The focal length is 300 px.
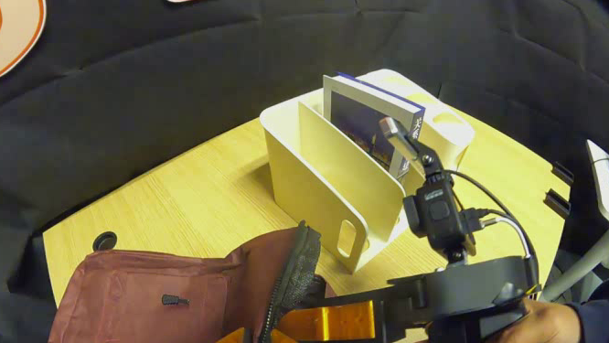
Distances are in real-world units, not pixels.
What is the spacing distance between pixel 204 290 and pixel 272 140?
0.844ft

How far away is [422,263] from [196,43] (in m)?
0.580

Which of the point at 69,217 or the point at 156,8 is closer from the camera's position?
the point at 156,8

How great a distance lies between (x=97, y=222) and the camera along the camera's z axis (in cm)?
49.4

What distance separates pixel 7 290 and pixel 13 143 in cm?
31.1

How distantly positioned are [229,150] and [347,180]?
0.313m

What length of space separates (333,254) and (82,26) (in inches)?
22.45

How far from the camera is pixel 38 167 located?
1.225 ft

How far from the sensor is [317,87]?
2.631ft

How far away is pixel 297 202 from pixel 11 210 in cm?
57.8

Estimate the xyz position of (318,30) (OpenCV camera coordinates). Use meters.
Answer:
(0.051, -0.392, 0.642)

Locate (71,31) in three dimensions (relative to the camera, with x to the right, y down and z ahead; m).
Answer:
(-0.313, -0.258, 0.281)

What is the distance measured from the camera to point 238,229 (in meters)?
0.497

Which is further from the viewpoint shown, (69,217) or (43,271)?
(69,217)

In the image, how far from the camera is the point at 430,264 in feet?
1.446

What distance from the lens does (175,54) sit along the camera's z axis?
0.445 metres

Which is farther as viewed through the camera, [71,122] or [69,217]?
[69,217]

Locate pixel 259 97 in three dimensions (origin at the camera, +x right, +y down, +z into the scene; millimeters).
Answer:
(-101, -205, 680)

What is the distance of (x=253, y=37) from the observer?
537 millimetres

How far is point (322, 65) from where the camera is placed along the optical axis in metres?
0.748

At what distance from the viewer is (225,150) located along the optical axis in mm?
668
